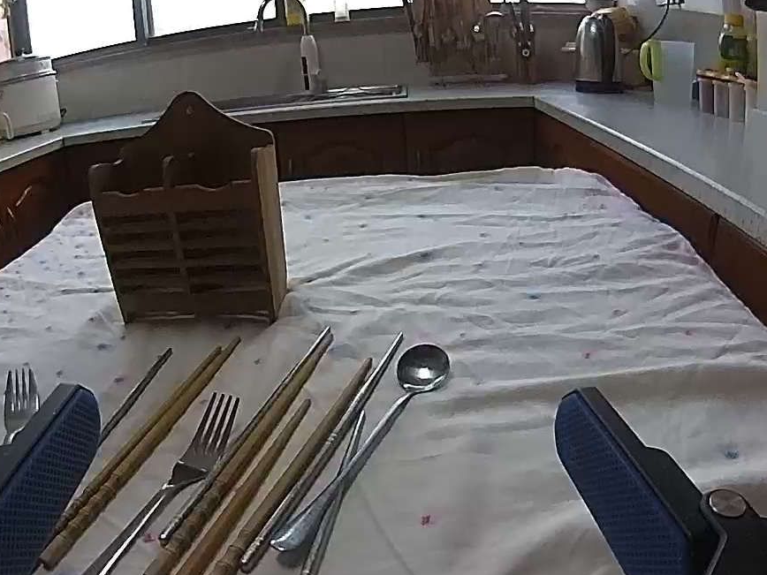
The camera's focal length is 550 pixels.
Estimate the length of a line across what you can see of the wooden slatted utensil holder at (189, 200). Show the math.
True size: about 19.2 cm
Edge pixels: (176, 97), (196, 316)
Apparent size = sqrt((196 - 176)^2 + (316 - 97)^2) = 220 px
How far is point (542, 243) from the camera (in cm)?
52.8
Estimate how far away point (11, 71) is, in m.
1.73
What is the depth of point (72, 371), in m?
0.38
